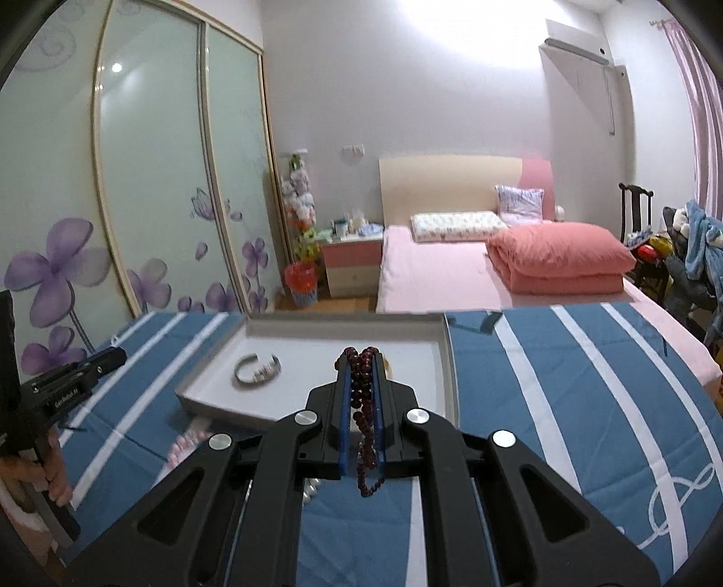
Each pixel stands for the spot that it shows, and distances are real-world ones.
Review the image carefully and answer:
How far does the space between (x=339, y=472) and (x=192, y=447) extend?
0.290m

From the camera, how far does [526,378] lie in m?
0.290

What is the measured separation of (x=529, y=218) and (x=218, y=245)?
218.1 cm

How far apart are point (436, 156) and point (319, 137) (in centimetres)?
95.9

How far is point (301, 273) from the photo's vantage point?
6.745 feet

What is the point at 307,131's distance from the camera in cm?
200.2

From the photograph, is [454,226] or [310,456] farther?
[454,226]

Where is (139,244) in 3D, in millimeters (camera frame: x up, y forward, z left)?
(210, 902, 950)

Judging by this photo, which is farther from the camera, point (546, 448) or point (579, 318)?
point (579, 318)

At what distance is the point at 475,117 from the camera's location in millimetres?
1777

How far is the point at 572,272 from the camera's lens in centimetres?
93.9

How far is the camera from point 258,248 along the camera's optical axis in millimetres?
1941

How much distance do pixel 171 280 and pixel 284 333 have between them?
1041mm

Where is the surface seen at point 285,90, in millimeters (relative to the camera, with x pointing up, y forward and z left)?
(1723, 1849, 645)

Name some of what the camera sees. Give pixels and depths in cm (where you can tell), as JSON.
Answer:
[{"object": "pink bed", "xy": [452, 271], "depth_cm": 136.5}, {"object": "dark red bead necklace", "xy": [363, 425]}, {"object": "bangle", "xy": [260, 374]}]

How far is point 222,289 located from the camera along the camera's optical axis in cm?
152.8

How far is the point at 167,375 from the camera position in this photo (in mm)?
359

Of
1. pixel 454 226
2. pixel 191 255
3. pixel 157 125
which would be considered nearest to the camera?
pixel 157 125
